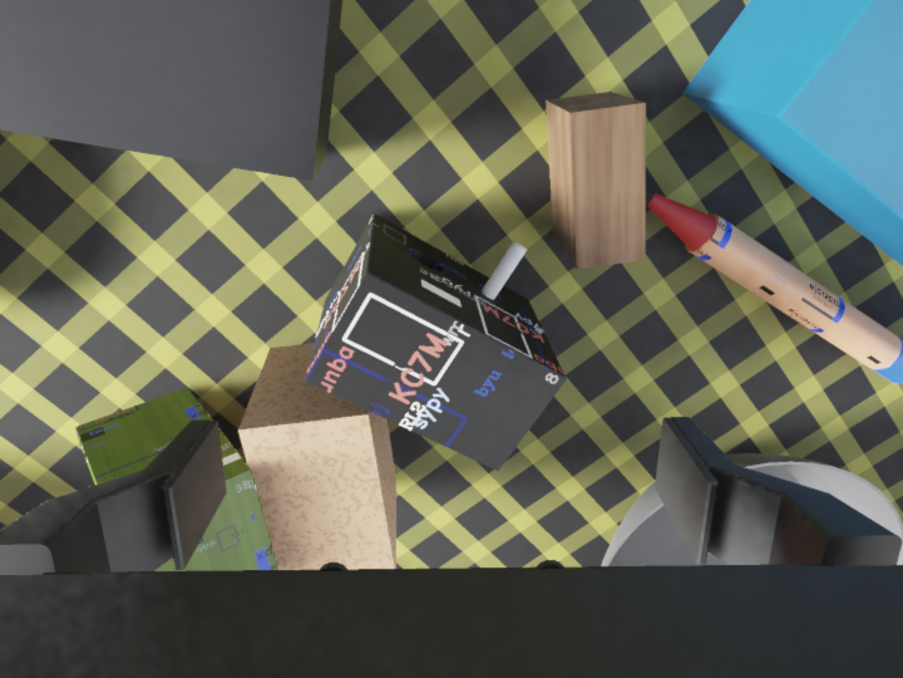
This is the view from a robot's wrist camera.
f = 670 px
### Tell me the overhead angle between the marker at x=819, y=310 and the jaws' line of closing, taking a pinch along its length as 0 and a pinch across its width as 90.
Roughly 31 deg.

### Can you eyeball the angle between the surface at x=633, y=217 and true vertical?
Roughly 90 deg.

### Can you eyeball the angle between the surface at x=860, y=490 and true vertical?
Roughly 26 deg.

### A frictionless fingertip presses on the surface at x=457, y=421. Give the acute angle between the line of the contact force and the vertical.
Roughly 0 deg.

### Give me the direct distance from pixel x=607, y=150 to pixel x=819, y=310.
Roughly 0.118 meters.

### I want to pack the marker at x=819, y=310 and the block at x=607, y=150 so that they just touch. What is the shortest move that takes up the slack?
Roughly 0.004 meters.

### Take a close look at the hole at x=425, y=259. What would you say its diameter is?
Roughly 0.014 meters.

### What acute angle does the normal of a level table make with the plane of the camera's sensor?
Roughly 64 deg.

